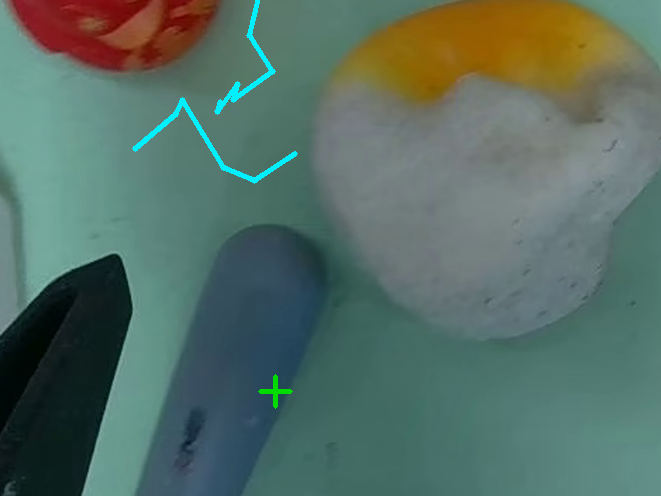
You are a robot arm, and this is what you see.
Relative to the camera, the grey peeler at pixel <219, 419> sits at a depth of 18.5 cm.
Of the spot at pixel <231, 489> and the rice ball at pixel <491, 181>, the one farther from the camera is the spot at pixel <231, 489>.
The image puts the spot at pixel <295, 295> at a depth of 18.5 cm.
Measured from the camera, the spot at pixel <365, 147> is 15.9 cm away.
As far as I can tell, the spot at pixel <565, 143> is 14.6 cm from the camera.
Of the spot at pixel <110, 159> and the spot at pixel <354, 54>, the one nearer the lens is the spot at pixel <354, 54>.
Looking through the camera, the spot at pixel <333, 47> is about 20.4 cm away.
